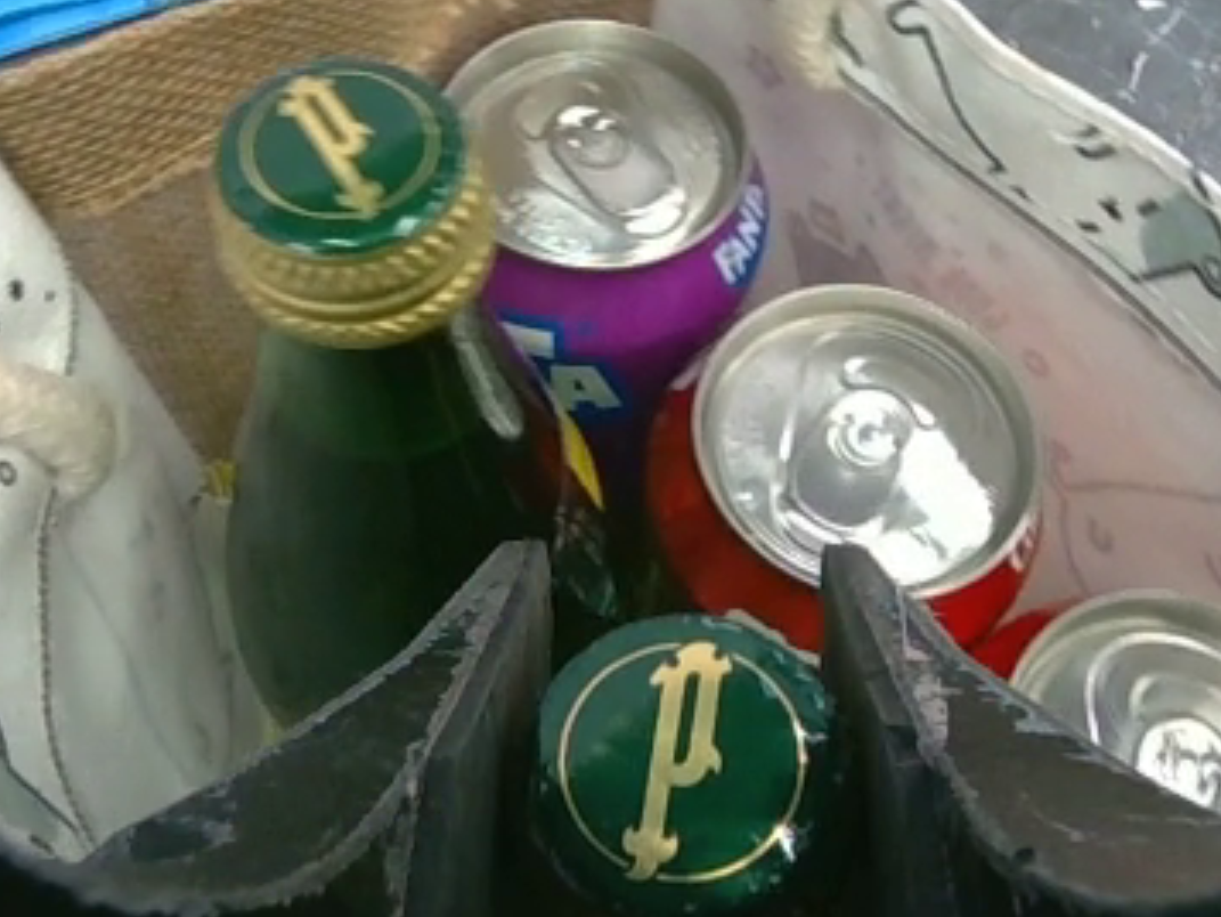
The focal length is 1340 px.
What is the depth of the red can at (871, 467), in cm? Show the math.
Physical span ≈ 5.9 cm
Edge pixels: (651, 467), (1038, 467)
Span in the image = 1038 - 651 = 387 px
Distance from the camera = focal length · physical span / span in the image = 1340 · 5.9 / 387 = 20.4 cm
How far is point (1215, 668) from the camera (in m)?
0.189
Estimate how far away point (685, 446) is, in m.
0.203
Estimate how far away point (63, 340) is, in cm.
18.3
